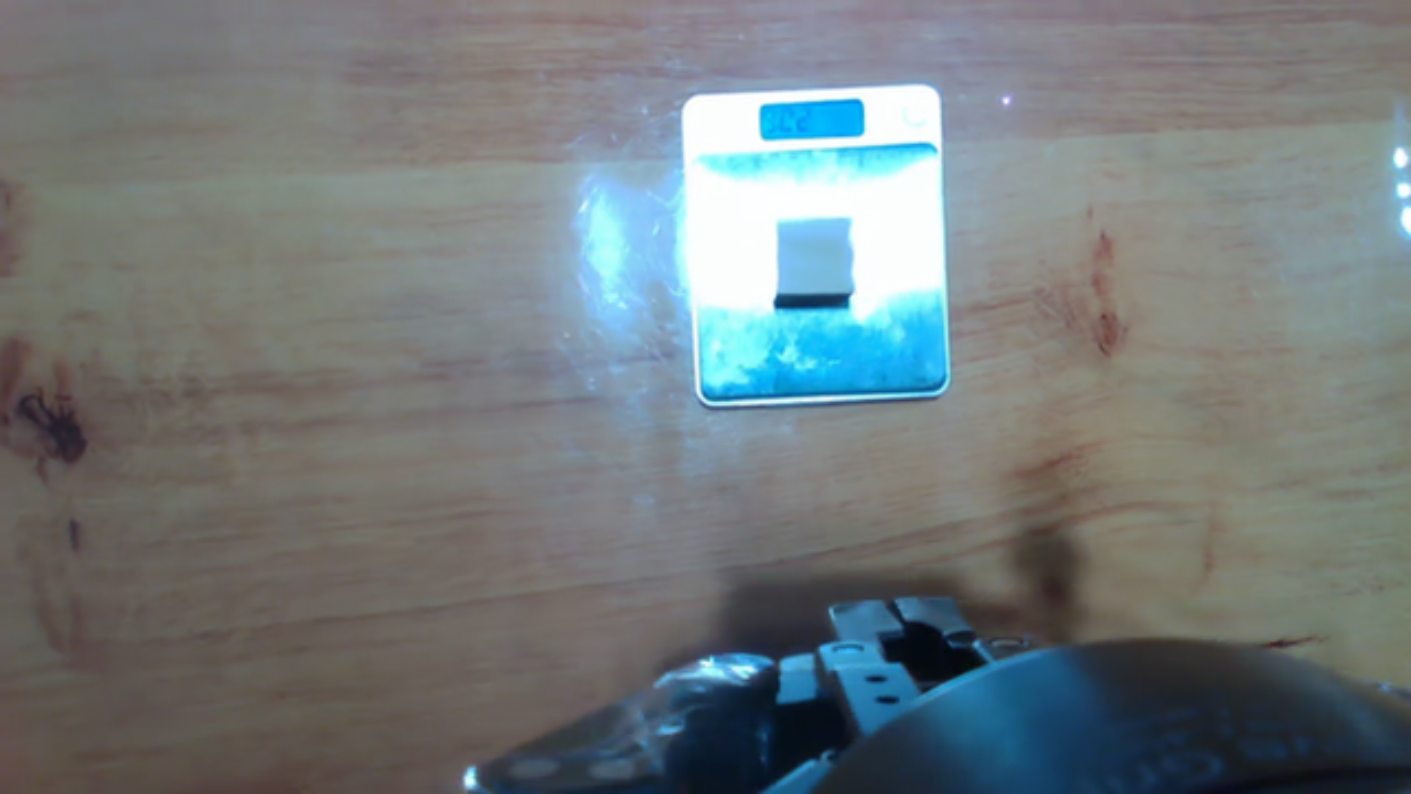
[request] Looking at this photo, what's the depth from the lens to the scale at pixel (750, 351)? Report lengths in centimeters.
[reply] The scale at pixel (750, 351) appears at a camera distance of 40.9 centimeters.
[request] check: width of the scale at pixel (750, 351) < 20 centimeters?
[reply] yes
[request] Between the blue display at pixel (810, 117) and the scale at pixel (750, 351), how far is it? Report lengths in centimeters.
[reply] distance from the scale at pixel (750, 351) to the blue display at pixel (810, 117) is roughly 9.9 centimeters
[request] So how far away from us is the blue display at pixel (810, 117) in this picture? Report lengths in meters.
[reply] The distance between the lens and the blue display at pixel (810, 117) is 0.411 meters.
